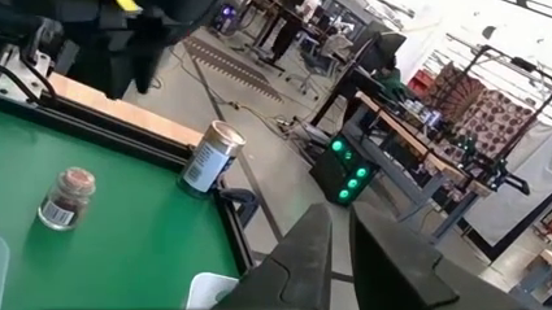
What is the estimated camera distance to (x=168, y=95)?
11.593ft

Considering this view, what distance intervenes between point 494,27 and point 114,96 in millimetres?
5069

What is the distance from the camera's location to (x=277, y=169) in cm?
363.9

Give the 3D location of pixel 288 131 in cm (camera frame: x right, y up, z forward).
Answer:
(15.5, 26.8, 480.6)

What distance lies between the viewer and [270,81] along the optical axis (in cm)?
533.0

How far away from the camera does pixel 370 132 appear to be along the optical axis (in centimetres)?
381.7

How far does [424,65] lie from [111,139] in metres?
4.540

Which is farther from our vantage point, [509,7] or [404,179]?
[509,7]

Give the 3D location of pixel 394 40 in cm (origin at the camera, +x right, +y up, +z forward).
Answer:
(122.9, 118.5, 430.9)

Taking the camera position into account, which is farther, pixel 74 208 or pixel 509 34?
pixel 509 34

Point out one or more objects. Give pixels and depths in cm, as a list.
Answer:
- jar (68, 197): 43.5 cm

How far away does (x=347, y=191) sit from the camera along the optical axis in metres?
3.738

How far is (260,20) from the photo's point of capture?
5.483 metres

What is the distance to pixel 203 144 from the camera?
2.076ft

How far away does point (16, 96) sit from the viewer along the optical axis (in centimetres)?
56.8

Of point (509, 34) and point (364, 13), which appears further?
point (364, 13)

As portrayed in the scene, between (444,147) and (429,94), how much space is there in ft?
1.726

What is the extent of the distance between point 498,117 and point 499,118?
0.050ft
